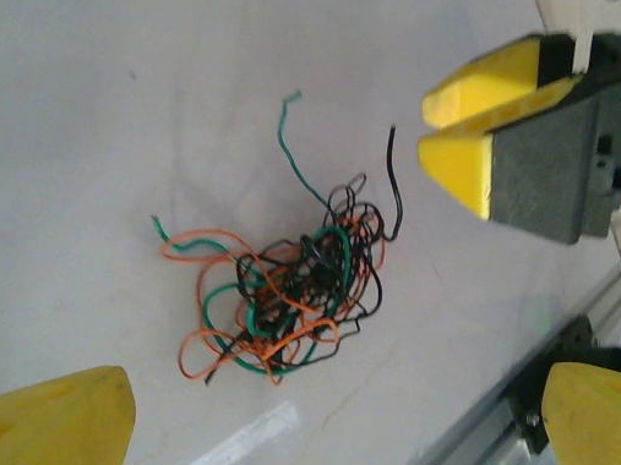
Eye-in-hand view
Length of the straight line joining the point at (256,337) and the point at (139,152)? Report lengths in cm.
About 12.6 cm, straight-line.
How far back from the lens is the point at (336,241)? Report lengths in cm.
31.4 cm, roughly.
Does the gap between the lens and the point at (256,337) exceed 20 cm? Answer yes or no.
yes
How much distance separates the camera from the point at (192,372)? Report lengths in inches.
10.8 in from the camera.
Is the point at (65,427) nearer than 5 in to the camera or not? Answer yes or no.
yes
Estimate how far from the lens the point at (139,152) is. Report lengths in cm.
It's 27.7 cm away.
